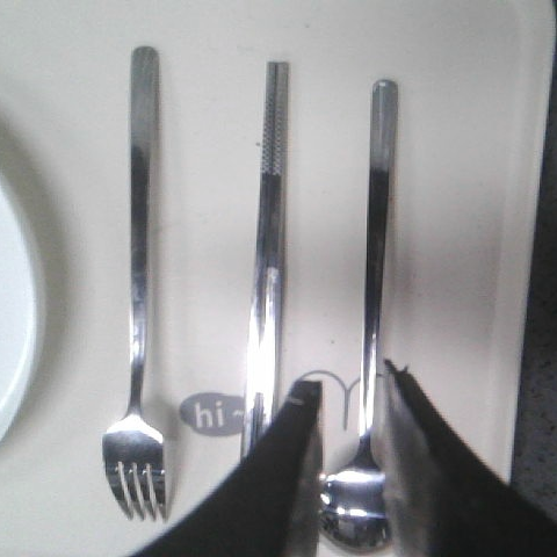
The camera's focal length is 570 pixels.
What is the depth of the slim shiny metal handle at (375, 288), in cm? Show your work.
Physical size ≈ 13.6 cm
Edge pixels: (368, 434), (386, 80)
Size in pixels = √((386 - 368)² + (434 - 80)²) = 354 px
Depth = focal length · physical size / size in pixels = 570 · 13.6 / 354 = 21.9 cm
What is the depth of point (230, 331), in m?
0.23
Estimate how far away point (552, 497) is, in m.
0.22
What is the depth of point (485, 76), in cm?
20.9
